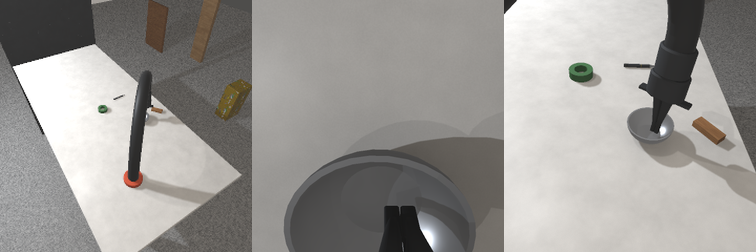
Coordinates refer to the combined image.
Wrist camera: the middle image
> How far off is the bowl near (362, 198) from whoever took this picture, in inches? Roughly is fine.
6 in, roughly.
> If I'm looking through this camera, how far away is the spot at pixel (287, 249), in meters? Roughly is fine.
The spot at pixel (287, 249) sits about 0.16 m away.
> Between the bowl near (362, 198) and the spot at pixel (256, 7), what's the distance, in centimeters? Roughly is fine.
Somewhere around 11 cm.
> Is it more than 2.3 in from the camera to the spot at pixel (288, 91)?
yes
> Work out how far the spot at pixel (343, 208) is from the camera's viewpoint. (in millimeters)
About 145 mm from the camera.
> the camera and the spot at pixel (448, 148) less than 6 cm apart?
no
